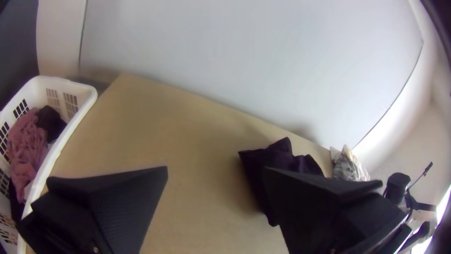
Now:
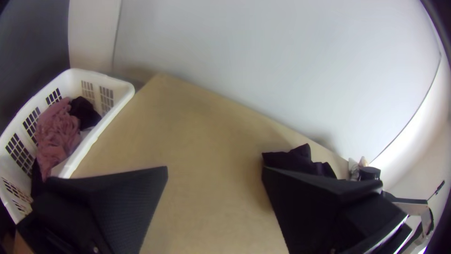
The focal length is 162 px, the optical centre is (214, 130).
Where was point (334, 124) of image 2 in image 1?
[312, 114]
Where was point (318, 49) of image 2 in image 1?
[293, 38]
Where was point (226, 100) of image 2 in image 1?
[196, 96]
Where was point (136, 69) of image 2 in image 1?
[103, 71]
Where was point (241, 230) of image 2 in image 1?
[225, 238]
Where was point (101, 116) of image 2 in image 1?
[66, 124]
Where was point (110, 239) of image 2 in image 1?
on the gripper
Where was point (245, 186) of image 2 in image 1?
[224, 189]
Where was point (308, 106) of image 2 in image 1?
[284, 97]
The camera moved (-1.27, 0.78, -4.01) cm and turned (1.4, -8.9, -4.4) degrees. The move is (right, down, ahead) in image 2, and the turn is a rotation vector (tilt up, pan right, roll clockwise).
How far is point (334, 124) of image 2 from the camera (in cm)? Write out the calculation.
Same point in image 1: (312, 114)
Lens distortion: too large to triangulate
Estimated depth ≈ 70.8 cm
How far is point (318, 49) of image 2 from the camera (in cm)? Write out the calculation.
Same point in image 1: (293, 38)
Lens distortion: too large to triangulate
Estimated depth ≈ 50.3 cm
